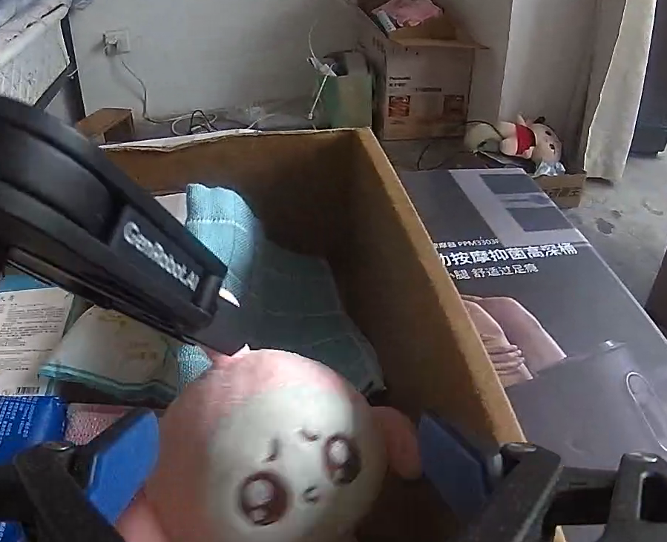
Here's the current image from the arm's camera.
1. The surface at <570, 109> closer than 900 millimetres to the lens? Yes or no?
no
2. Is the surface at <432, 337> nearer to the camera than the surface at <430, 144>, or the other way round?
the surface at <432, 337>
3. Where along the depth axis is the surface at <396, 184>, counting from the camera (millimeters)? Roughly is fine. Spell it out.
two hundred sixty-two millimetres
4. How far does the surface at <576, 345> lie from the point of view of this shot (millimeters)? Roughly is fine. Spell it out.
four hundred eleven millimetres
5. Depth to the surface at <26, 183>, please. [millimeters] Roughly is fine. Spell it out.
seventy-seven millimetres
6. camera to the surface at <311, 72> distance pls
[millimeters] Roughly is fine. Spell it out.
one thousand nine hundred twenty millimetres
